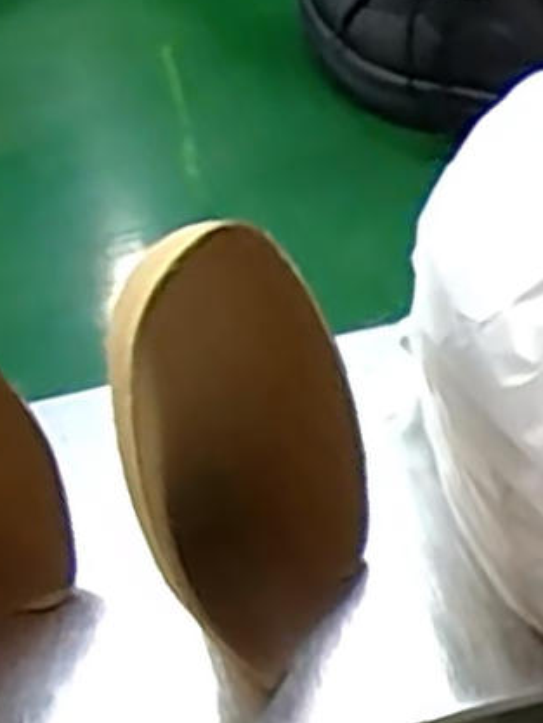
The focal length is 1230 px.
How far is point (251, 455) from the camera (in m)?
0.456
